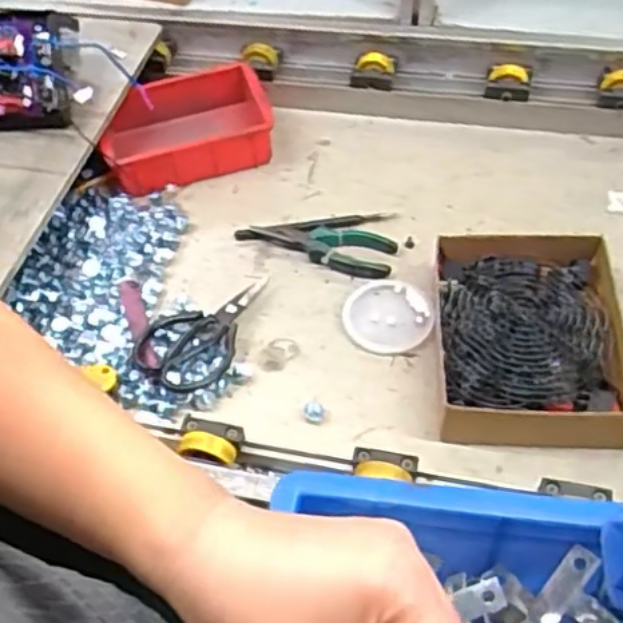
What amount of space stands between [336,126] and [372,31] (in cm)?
11.9

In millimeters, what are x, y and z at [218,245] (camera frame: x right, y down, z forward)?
(-104, -73, 852)

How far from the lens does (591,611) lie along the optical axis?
410mm

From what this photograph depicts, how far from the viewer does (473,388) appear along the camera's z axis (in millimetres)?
665

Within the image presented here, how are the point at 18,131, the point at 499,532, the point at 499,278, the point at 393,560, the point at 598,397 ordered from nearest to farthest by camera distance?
1. the point at 393,560
2. the point at 499,532
3. the point at 598,397
4. the point at 499,278
5. the point at 18,131

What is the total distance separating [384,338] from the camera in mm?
749

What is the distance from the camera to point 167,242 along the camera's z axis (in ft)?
2.768

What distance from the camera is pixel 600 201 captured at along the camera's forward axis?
85.7 cm

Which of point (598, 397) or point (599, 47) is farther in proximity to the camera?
point (599, 47)

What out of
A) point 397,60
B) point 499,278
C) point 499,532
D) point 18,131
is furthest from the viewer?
point 397,60

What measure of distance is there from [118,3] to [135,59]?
0.111 m

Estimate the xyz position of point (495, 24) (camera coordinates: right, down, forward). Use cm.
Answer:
(21.9, -34.0, 93.2)

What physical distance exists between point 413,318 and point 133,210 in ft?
1.144

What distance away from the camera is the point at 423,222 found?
84.9 centimetres

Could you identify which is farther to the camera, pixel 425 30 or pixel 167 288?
pixel 425 30

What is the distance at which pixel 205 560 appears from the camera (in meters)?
0.254

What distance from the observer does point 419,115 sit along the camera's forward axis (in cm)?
95.2

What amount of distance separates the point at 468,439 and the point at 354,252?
250 mm

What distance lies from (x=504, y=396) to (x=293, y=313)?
0.230 metres

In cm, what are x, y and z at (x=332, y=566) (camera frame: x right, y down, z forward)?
(0.7, 8.3, 24.4)

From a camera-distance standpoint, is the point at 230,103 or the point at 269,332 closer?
the point at 269,332

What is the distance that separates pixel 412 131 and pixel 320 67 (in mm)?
143

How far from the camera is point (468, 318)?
71.6cm
